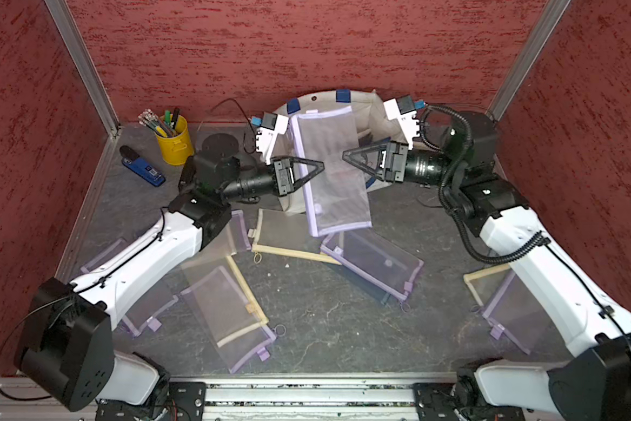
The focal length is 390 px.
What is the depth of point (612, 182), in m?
0.798
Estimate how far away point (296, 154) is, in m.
0.701
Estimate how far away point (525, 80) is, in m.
1.090
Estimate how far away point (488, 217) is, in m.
0.534
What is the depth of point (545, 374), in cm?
50.0
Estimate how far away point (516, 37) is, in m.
1.029
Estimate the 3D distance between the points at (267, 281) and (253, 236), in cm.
11.7
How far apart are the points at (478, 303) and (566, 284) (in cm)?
46.6
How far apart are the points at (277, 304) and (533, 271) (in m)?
0.546
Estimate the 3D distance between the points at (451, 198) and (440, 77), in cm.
64.5
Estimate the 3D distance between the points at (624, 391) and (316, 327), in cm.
54.2
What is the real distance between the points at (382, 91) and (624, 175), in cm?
59.2
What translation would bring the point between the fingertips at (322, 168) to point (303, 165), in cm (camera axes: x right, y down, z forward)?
-3.5, -0.4, -0.9
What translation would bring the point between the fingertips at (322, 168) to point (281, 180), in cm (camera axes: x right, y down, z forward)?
-7.3, 1.9, -6.9
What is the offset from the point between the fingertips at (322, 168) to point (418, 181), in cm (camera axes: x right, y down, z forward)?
14.5, 2.1, -8.2
